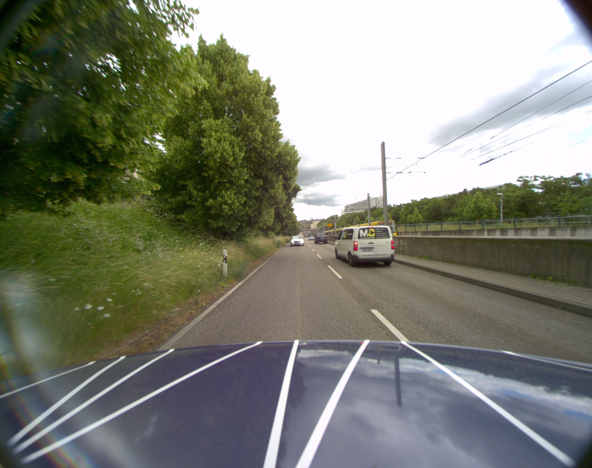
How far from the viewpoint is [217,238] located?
13.6 metres

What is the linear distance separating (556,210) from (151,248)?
61.9m

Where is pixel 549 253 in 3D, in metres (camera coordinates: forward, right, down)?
(4.95, 6.02, 0.42)

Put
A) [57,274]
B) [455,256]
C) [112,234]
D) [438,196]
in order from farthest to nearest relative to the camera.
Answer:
1. [438,196]
2. [455,256]
3. [112,234]
4. [57,274]

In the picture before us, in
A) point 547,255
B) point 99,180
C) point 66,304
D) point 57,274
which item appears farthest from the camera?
point 547,255

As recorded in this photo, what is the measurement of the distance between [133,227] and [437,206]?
7908 cm

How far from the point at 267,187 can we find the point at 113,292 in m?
9.89

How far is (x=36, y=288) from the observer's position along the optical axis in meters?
3.22

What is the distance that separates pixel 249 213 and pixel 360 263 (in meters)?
7.16

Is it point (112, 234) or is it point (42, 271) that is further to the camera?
point (112, 234)

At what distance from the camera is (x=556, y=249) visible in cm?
485

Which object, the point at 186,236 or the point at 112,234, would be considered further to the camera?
the point at 186,236

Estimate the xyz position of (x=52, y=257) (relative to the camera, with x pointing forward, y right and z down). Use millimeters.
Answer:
(4181, -4928, 422)

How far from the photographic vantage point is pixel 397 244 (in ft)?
26.0

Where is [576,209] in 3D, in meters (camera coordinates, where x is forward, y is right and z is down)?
(38.53, 51.75, -4.92)

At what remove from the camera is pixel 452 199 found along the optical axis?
60.2 metres

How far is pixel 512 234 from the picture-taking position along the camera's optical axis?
606 inches

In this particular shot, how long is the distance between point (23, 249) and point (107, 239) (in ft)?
5.32

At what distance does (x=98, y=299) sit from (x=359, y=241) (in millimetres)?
7353

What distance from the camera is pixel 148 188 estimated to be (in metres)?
4.41

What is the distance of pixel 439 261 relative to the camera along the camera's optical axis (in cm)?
881

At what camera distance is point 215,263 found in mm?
7607

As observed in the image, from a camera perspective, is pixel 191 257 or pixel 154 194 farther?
pixel 191 257
